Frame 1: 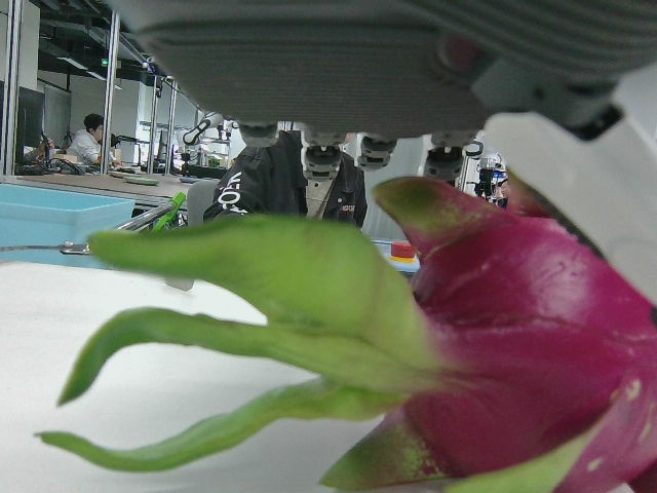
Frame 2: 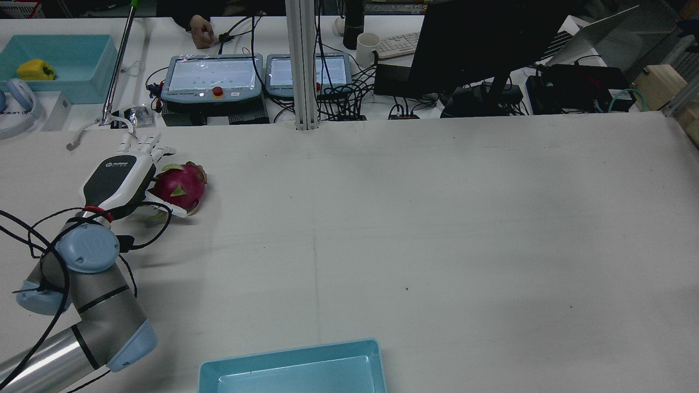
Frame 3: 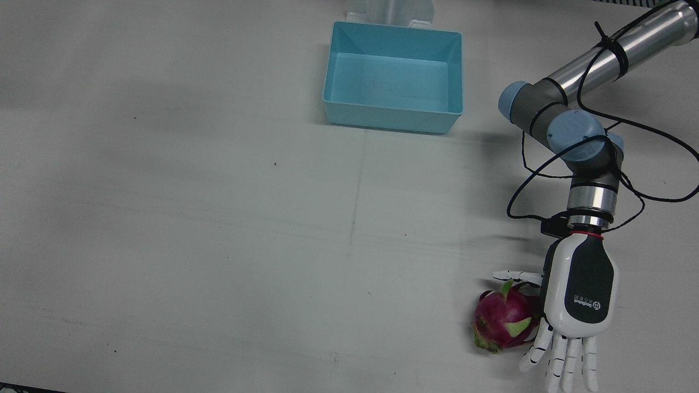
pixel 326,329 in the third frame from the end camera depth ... 10.7 centimetres.
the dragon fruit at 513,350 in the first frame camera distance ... 12.4 centimetres.
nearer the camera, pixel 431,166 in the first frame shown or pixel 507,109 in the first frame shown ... Pixel 507,109 in the first frame shown.
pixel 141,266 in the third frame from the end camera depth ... 8.0 centimetres.
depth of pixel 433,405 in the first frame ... 13.5 centimetres.
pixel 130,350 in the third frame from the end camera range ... 25.0 centimetres.
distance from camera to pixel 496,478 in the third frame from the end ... 12.0 centimetres.
